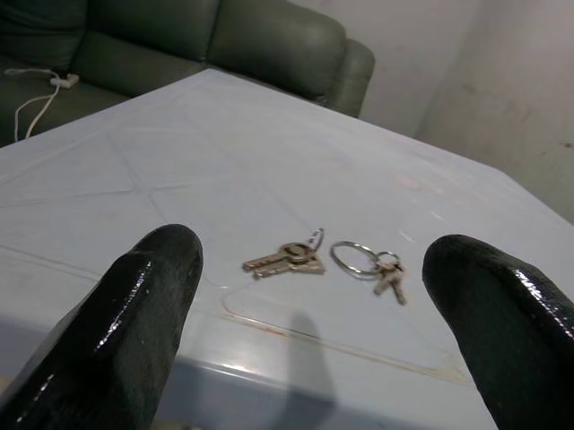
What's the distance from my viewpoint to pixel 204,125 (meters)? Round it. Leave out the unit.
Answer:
0.45
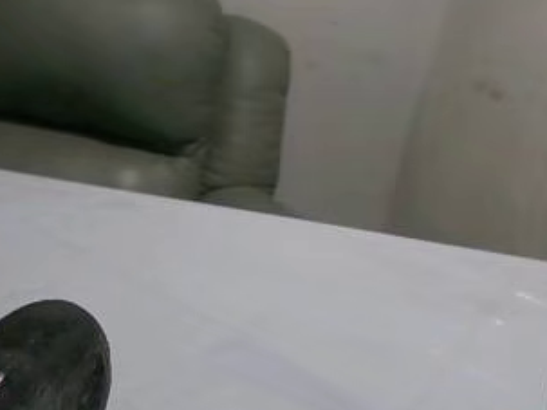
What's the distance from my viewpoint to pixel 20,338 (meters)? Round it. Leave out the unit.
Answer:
0.09
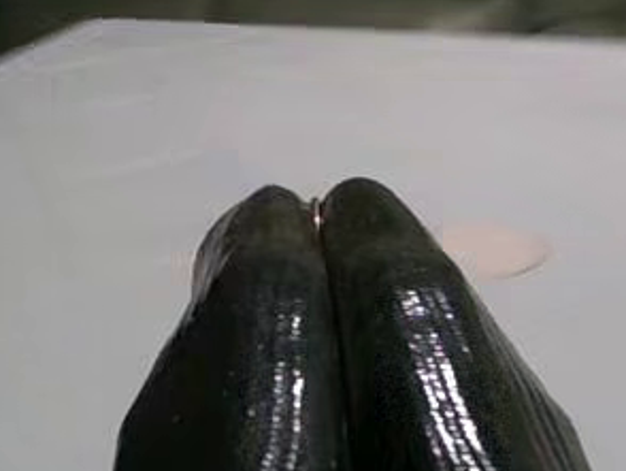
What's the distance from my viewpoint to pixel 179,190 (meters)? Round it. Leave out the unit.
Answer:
0.43
